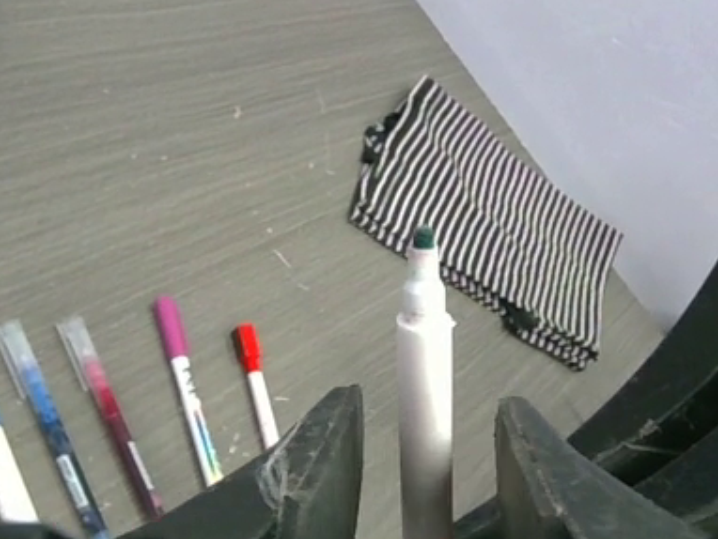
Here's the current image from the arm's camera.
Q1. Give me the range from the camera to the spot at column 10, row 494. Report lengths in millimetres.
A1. 381

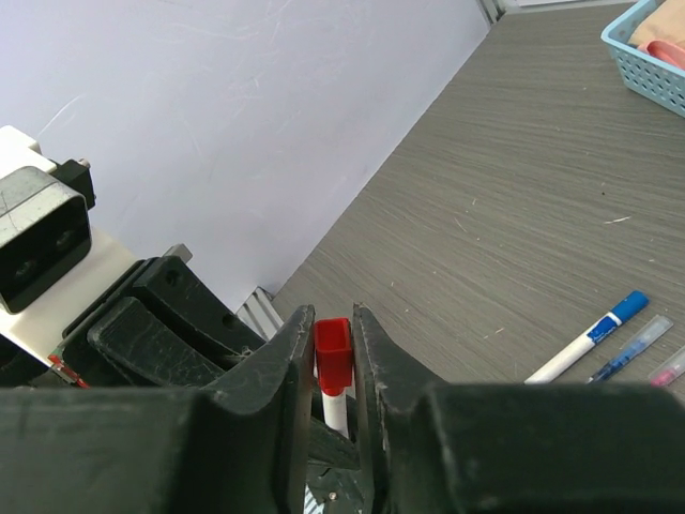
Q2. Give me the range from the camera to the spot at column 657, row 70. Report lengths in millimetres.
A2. 440

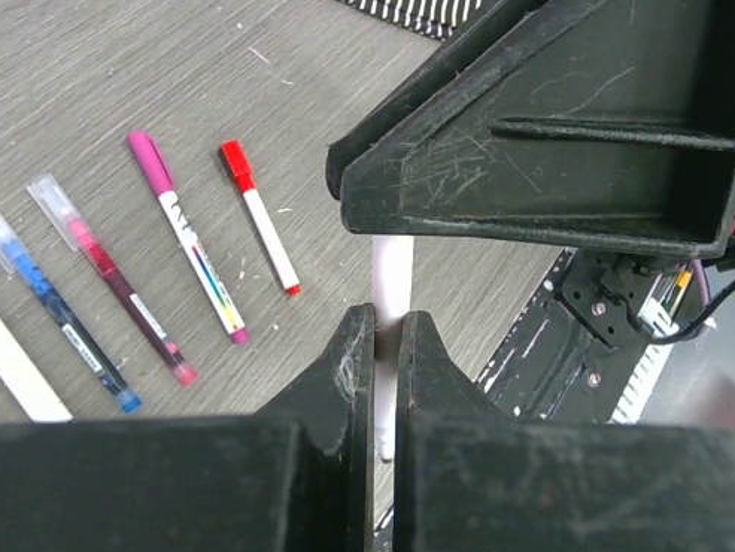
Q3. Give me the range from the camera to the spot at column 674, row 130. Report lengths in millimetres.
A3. 118

